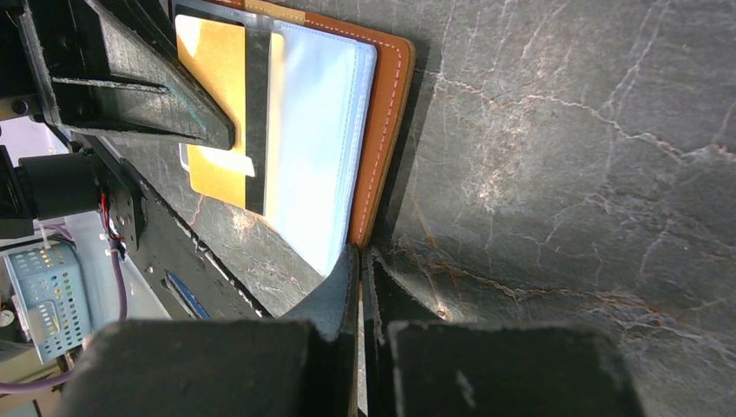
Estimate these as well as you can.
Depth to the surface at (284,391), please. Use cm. I'd estimate 3.1 cm.
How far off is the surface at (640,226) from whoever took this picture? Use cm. It's 8.9 cm away.
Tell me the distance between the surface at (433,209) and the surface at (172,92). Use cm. Best guess: 12.9 cm.
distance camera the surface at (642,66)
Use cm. Maybe 8.2 cm.
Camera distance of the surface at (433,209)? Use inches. Approximately 5.1 in.
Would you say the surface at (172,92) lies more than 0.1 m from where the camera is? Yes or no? Yes.
